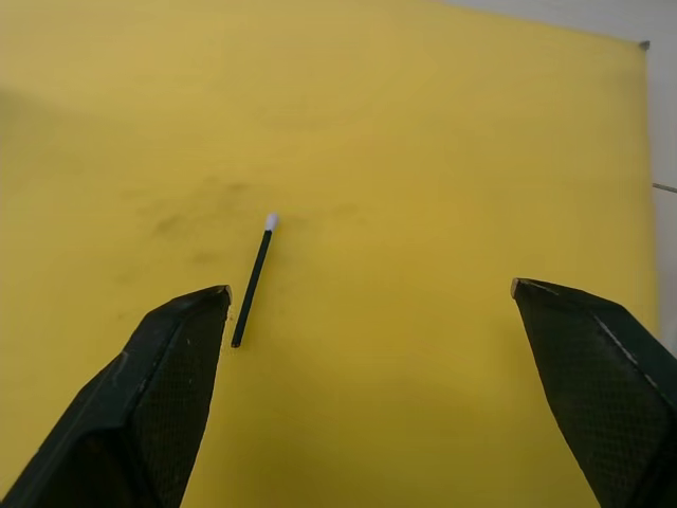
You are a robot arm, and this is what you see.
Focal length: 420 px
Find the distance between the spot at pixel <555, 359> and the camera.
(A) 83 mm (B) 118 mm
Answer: A
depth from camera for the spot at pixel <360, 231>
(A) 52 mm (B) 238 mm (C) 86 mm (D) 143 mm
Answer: D
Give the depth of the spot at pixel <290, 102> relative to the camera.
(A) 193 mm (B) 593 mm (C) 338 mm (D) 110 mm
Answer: A
